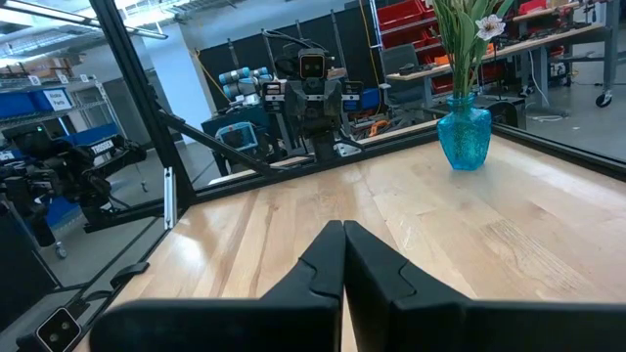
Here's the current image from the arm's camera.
Calling sorted(objects, key=lambda o: o.y) on pixel coordinates with y pointing down, which is last, the bloom or the vase? The vase
If the camera pans right, will the vase drift toward the middle of the frame? Yes
Would shoving the vase leftward bring it closer to the middle of the picture? Yes
